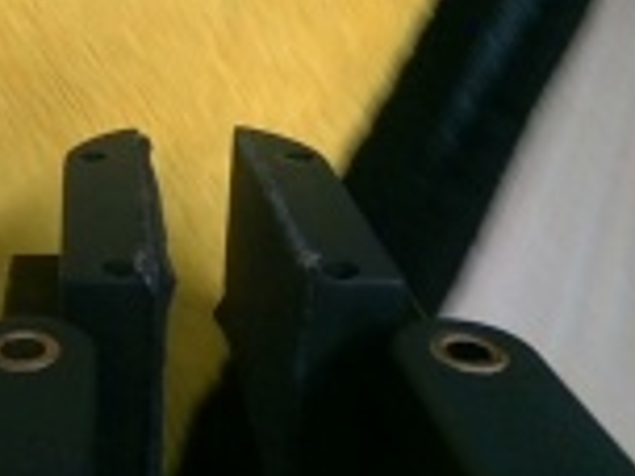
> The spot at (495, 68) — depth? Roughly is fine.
~17 cm.
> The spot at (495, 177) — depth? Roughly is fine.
~17 cm.
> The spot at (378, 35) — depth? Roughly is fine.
~16 cm.
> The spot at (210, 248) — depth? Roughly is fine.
~12 cm.
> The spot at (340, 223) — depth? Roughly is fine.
~9 cm.
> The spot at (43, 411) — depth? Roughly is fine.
~6 cm.
